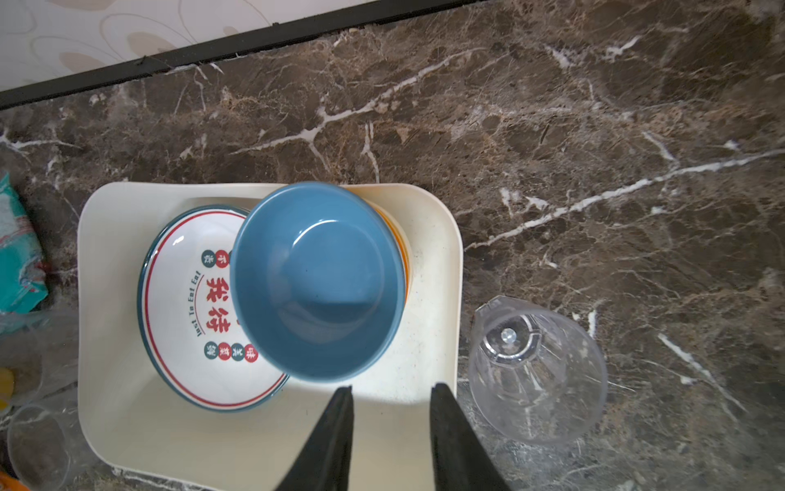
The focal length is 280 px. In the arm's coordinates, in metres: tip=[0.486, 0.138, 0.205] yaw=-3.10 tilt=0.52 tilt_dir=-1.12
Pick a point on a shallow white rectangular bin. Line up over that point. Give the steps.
Shallow white rectangular bin: at (151, 433)
Spot straight below the gripper: (430, 297)
Error right in the image ≈ -0.296 m
Error up in the image ≈ -0.140 m
Image right, in the arm's axes = (cos(yaw), sin(yaw)) = (cos(-3.10), sin(-3.10)) = (-0.999, -0.042)
Image up, in the arm's axes = (-sin(yaw), cos(yaw)) = (0.042, -0.999)
Move = error right × image right + error up × image up = -0.296 × (-0.999, -0.042) + (-0.140) × (0.042, -0.999) = (0.290, 0.152) m
New position = tip + move = (0.486, 0.138) + (0.290, 0.152) = (0.776, 0.290) m
Distance to move = √(0.290² + 0.152²) = 0.327 m
Already lined up (within 0.02 m)? 0.327 ≥ 0.02, so no
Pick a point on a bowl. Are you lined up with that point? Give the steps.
Bowl: at (317, 260)
Spot straight below the gripper: (430, 297)
Error right in the image ≈ -0.077 m
Error up in the image ≈ 0.039 m
Image right, in the arm's axes = (cos(yaw), sin(yaw)) = (cos(-3.10), sin(-3.10)) = (-0.999, -0.042)
Image up, in the arm's axes = (-sin(yaw), cos(yaw)) = (0.042, -0.999)
Move = error right × image right + error up × image up = -0.077 × (-0.999, -0.042) + 0.039 × (0.042, -0.999) = (0.079, -0.036) m
New position = tip + move = (0.486, 0.138) + (0.079, -0.036) = (0.565, 0.102) m
Distance to move = √(0.079² + (-0.036)²) = 0.087 m
Lined up (within 0.02 m)? 0.087 ≥ 0.02, so no
